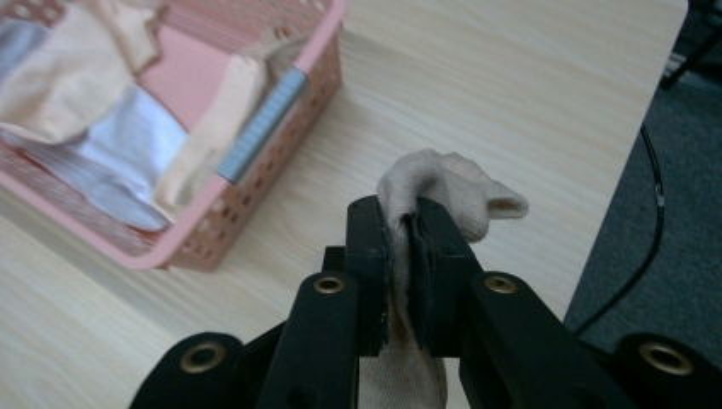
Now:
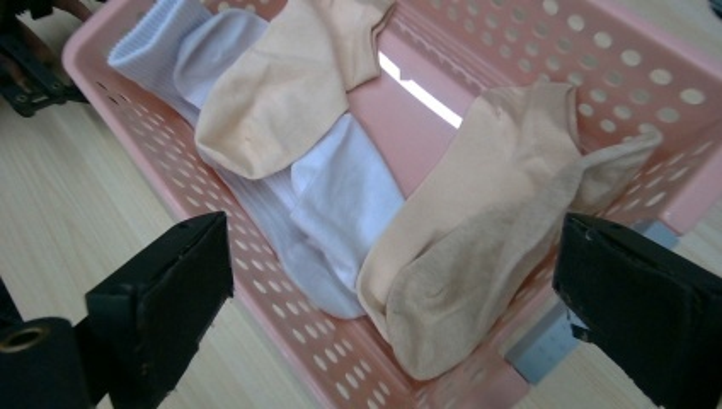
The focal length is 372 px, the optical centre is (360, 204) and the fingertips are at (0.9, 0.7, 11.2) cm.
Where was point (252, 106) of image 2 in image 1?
[50, 93]
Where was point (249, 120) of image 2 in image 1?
[48, 103]
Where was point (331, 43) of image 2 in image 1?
[112, 38]
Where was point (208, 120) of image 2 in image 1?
[4, 104]
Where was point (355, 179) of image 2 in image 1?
[144, 128]
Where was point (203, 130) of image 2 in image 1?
[2, 112]
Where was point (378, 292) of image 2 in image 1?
[171, 199]
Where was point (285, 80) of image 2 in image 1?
[75, 69]
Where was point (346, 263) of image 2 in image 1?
[140, 183]
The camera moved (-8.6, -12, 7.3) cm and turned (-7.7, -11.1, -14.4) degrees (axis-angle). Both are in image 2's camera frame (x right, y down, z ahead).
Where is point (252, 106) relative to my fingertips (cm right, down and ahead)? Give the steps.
Same point in image 1: (50, 93)
Lens distortion: small
Corrected for the turn = (50, 93) rotated by (7.7, 11.1, 14.4) degrees = (181, -8)
Disparity in y = -8 - 106 = -114 px
Pixels from centre = -8 - 204 = -212 px
Depth = (focal length * move down - pixels from centre * move ahead) / disparity = (372 * (-12) - (-212) * 7.3) / (-114) = (-4464 - (-1547.6)) / (-114) = -2916.4 / (-114) = 25.6 cm
Right of the camera = (x - centre x) * depth / focal length = (252 - 360) * 25.6 / 372 = -7.4 cm
Down from the camera = (y - centre y) * depth / focal length = (106 - 204) * 25.6 / 372 = -6.7 cm
Offset = (right, down, depth) - fingertips = (-7.4, -6.7, 25.6) - (0.9, 0.7, 11.2) = (-8.3, -7.4, 14.4) cm
Would the fingertips close on that exact spot? no
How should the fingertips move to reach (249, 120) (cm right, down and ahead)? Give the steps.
Same point in image 1: (48, 103)
Lens distortion: small
Corrected for the turn = (48, 103) rotated by (7.7, 11.1, 14.4) degrees = (178, 1)
Disparity in y = 1 - 120 = -119 px
Pixels from centre = 1 - 204 = -203 px
Depth = (focal length * move down - pixels from centre * move ahead) / disparity = (372 * (-12) - (-203) * 7.3) / (-119) = (-4464 - (-1481.9)) / (-119) = -2982.1 / (-119) = 25.1 cm
Right of the camera = (x - centre x) * depth / focal length = (249 - 360) * 25.1 / 372 = -7.5 cm
Down from the camera = (y - centre y) * depth / focal length = (120 - 204) * 25.1 / 372 = -5.7 cm
Offset = (right, down, depth) - fingertips = (-7.5, -5.7, 25.1) - (0.9, 0.7, 11.2) = (-8.4, -6.4, 13.9) cm
Would the fingertips close on that exact spot? no
